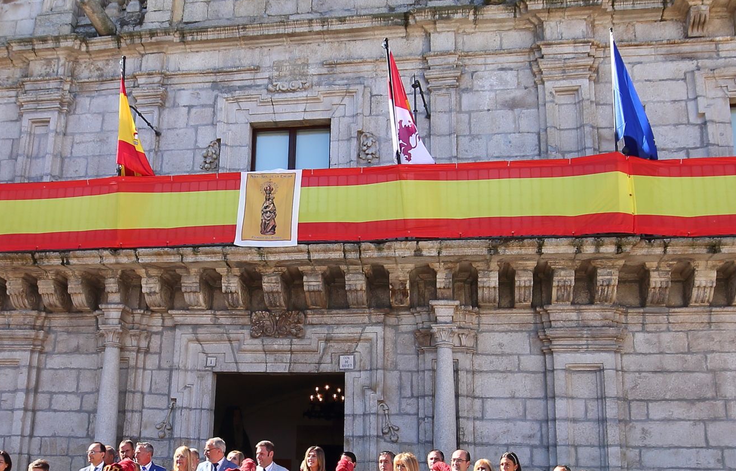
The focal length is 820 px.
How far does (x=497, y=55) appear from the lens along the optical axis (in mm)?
14548

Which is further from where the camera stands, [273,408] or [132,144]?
[273,408]

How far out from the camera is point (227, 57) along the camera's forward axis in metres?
15.1

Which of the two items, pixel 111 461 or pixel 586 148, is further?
pixel 586 148

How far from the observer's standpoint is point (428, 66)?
14.5 metres

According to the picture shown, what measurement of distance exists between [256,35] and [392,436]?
7558 mm

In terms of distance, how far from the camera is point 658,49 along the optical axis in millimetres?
14439

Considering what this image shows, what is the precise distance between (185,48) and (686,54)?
8652 mm

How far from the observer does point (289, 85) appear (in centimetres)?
1475

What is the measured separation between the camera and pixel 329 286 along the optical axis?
13052 mm

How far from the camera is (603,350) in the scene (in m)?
12.5

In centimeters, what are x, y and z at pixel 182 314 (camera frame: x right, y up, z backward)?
(-310, -132, -1334)

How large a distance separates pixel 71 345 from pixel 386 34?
7658 millimetres

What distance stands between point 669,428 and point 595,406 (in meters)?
1.09

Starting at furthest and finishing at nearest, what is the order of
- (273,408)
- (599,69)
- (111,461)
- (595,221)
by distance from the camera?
(273,408) → (599,69) → (595,221) → (111,461)

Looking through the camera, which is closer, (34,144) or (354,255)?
(354,255)

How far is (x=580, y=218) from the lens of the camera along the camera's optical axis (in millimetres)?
12132

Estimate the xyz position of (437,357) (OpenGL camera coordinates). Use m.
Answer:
(1.01, -1.86, -12.55)

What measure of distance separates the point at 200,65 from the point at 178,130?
1.30 metres

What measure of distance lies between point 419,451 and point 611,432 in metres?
2.74

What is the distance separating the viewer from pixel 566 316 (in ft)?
41.4

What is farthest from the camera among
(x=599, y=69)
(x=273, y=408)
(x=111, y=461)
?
(x=273, y=408)

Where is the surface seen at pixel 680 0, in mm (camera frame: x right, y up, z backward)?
(5045, 3816, -14360)
